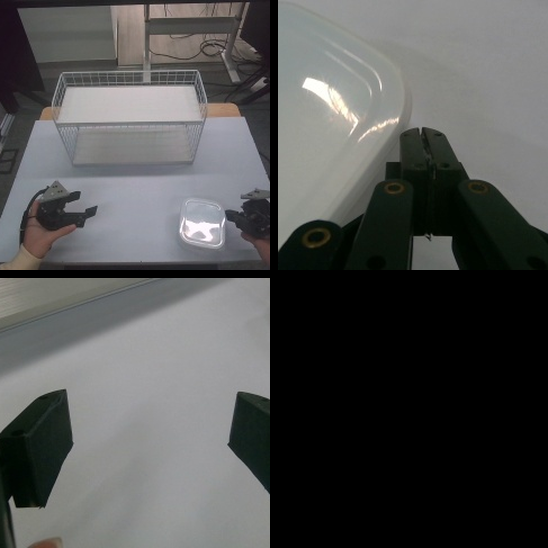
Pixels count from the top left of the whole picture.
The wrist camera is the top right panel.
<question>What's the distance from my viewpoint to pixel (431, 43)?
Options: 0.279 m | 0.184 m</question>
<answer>0.184 m</answer>
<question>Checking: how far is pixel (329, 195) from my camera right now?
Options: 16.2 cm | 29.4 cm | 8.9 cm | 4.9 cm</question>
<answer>16.2 cm</answer>
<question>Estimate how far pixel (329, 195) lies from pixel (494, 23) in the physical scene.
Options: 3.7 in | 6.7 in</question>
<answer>6.7 in</answer>
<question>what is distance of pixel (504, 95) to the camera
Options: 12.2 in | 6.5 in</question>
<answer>6.5 in</answer>
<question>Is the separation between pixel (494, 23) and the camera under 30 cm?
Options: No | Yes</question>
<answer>Yes</answer>
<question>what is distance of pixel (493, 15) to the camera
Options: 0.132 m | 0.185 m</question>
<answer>0.185 m</answer>
